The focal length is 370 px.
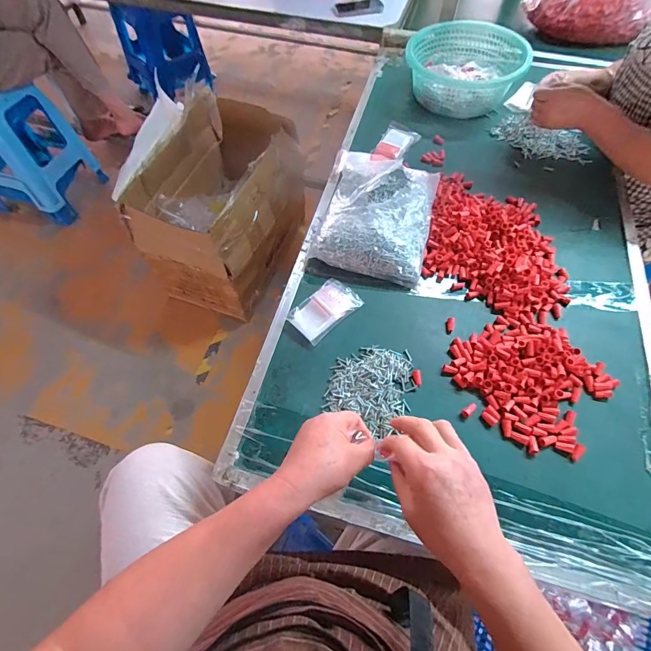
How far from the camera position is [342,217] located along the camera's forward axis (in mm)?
672

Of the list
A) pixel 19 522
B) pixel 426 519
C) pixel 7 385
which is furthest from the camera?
pixel 7 385

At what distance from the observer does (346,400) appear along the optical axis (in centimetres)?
53.0

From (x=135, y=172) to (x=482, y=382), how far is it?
121.1 cm

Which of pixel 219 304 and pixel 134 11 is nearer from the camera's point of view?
pixel 219 304

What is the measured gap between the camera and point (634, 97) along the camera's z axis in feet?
2.39

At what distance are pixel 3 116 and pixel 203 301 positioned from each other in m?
1.02

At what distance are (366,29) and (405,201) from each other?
0.83 m

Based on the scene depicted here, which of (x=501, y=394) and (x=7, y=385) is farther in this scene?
(x=7, y=385)

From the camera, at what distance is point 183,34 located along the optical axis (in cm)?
208.3

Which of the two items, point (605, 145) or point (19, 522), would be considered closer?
point (605, 145)

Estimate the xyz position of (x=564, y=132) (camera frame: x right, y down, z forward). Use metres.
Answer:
(0.549, -0.445, 0.841)

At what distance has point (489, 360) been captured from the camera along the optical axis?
1.817 ft

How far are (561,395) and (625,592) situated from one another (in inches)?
9.22

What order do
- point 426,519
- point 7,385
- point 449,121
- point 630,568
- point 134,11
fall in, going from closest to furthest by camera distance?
point 426,519, point 630,568, point 449,121, point 7,385, point 134,11

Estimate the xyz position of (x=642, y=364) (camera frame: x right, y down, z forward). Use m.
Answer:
(0.491, 0.060, 0.566)

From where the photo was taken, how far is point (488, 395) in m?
0.54

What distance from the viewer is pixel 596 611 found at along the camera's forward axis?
3.059 ft

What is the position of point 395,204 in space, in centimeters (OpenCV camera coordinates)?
(12.6, -21.9, 65.9)

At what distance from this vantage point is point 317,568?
464mm

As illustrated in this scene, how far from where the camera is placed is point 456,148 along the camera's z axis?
823 millimetres

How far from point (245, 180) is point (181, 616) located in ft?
3.76

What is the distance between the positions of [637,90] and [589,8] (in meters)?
0.46
